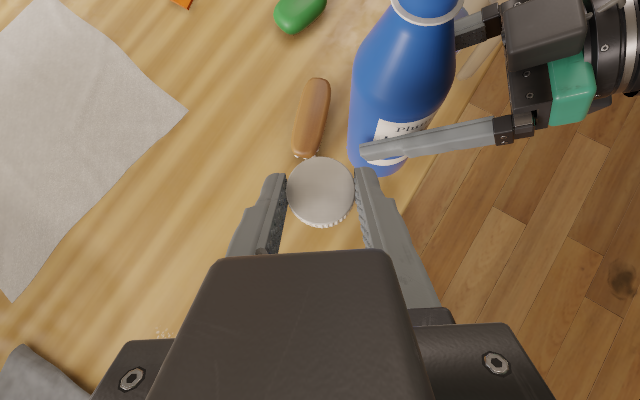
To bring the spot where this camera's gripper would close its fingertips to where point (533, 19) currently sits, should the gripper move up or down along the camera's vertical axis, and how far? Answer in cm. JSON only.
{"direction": "up", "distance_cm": 9.3}

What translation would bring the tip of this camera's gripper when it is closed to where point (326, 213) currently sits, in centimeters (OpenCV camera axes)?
(0.3, 1.6, -1.3)

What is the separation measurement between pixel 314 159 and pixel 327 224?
36 millimetres

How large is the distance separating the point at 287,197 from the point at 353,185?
36 millimetres

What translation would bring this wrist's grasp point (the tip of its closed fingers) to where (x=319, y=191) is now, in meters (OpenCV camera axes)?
(-0.001, 0.005, -0.010)

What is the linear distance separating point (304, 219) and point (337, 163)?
0.035 m

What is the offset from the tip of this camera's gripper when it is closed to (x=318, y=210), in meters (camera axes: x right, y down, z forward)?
(-0.001, 0.015, -0.012)

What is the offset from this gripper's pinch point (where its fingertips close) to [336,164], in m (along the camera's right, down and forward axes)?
(0.009, -0.010, -0.008)

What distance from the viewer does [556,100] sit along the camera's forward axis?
173 millimetres

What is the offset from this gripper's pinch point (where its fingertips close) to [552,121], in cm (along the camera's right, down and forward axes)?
(15.2, -4.2, 2.6)

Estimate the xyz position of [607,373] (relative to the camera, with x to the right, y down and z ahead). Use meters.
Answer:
(0.993, 0.599, 1.024)

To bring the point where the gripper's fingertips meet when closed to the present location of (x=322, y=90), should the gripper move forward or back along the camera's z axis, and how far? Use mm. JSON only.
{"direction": "forward", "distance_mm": 214}

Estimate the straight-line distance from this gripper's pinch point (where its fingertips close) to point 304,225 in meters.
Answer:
0.221

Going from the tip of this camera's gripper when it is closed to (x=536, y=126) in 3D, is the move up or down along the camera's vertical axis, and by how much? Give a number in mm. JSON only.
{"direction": "up", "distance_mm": 41}

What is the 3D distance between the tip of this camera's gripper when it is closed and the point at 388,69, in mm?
83

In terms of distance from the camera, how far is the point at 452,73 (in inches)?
7.63

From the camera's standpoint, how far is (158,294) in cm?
38.0

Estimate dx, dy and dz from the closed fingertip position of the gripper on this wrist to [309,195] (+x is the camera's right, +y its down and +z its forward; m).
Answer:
(-0.006, 0.007, -0.011)

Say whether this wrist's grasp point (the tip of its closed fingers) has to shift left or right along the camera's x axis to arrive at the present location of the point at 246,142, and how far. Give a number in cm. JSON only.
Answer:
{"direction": "left", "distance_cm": 10.2}

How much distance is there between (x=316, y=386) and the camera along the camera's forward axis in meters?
0.031
